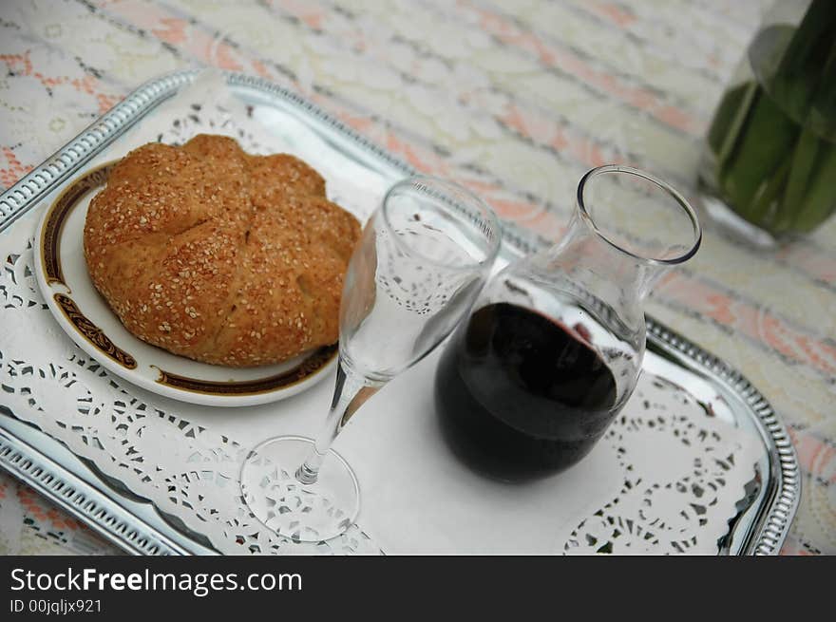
### How far do you reckon the wine glass at pixel (377, 344) is from the round bread loaf at pixel (220, 251)? Tell me briefly.
About 11.4 cm.

### How far do you reckon the glass carafe at pixel (563, 330) is from the red wine in carafe at pixel (522, 393)? Tell me briefly.
About 3.8 cm.

### How far do you reckon the glass stem at pixel (336, 418) is from the brown rimmed plate at pixel (134, 350)? Tell me briefly.
About 11.0 cm.

